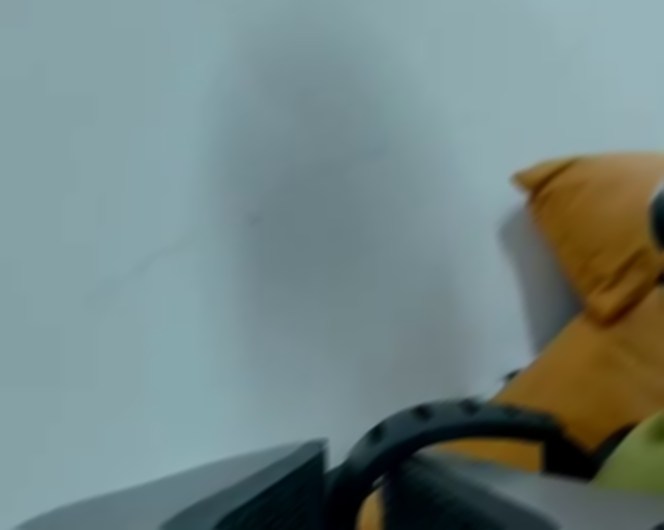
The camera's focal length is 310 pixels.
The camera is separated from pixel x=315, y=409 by 29.8 centimeters.
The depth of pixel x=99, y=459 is 25.2 centimeters.
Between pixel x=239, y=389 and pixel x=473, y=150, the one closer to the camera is pixel x=239, y=389.
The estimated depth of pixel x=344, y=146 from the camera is 31.8 centimeters.
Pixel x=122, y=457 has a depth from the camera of 25.7 centimeters.
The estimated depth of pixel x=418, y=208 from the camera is 32.8 centimeters.
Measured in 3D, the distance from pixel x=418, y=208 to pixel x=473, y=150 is 10.8 centimeters.
